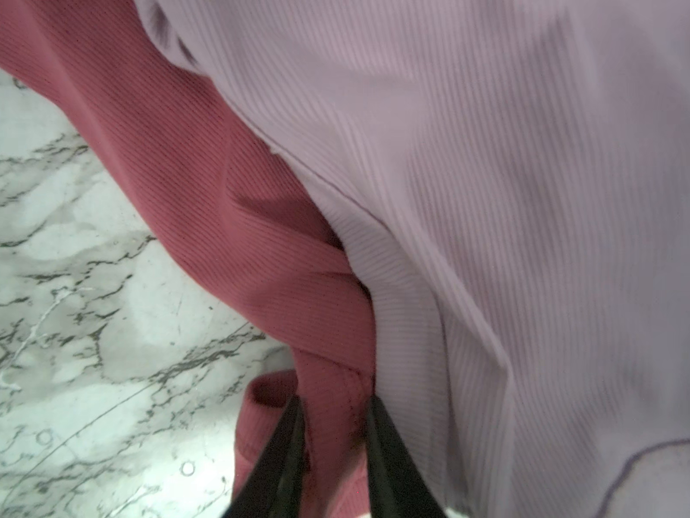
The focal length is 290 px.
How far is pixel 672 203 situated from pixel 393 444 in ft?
0.287

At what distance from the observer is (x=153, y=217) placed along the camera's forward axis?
0.098 meters

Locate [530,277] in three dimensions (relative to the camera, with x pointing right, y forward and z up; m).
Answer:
(0.049, 0.078, -0.004)

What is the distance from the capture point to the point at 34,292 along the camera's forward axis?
0.108 metres

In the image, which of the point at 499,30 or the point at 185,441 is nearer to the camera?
the point at 499,30

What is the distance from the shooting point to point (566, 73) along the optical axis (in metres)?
0.068

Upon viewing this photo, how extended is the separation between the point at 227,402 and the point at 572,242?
0.418 feet

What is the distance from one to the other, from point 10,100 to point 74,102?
41mm

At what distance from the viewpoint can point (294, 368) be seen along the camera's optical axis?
4.76 inches

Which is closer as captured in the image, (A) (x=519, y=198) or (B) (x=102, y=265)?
(A) (x=519, y=198)

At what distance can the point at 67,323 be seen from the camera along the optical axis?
11.0cm

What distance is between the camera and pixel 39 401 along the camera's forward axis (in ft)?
0.356

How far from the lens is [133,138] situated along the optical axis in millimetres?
90

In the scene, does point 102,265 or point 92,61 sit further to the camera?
point 102,265

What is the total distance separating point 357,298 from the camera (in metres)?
0.101

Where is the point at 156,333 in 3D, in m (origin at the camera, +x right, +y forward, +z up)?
(-0.075, 0.114, -0.027)

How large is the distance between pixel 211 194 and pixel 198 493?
11.0 cm

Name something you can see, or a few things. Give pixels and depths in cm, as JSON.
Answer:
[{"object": "plain dusty-red soft fabric cloth", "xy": [204, 202], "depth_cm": 9.8}, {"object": "pale lilac-pink ribbed cloth", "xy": [518, 179], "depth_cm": 7.6}]
